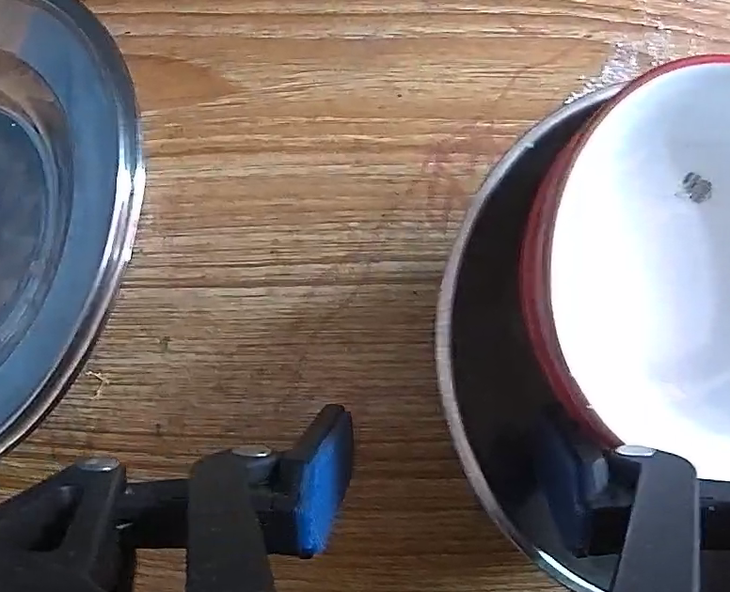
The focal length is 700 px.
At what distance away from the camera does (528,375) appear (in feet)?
0.466

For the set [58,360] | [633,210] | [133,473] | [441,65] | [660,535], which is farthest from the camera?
[441,65]

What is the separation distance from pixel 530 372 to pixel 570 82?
0.382 ft

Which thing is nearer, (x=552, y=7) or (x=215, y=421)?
(x=215, y=421)

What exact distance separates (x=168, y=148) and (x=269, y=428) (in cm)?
9.4

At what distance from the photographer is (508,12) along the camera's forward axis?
22.1cm

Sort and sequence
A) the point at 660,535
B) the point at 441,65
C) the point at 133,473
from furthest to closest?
the point at 441,65
the point at 133,473
the point at 660,535

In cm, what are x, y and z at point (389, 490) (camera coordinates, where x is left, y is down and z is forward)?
(-0.6, 5.4, 19.3)

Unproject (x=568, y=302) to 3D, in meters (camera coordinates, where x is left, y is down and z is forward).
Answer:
(-0.038, 0.001, 0.129)

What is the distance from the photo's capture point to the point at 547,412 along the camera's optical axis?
0.440ft

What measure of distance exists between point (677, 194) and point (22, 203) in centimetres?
19.3

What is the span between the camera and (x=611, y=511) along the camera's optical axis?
101 millimetres

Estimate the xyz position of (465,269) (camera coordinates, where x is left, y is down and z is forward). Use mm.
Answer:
(-21, -5, 144)

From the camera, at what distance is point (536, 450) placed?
135 millimetres

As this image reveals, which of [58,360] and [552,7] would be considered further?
[552,7]

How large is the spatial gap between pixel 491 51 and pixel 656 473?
16.3 cm

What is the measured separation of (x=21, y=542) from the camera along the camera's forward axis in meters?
0.080

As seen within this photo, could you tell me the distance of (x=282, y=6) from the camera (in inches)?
8.96

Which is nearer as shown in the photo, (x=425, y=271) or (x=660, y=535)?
(x=660, y=535)

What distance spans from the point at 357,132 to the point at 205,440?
0.341 feet

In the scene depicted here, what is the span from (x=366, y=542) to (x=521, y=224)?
10.1cm

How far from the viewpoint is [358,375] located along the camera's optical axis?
0.200 metres

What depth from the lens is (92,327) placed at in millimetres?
176
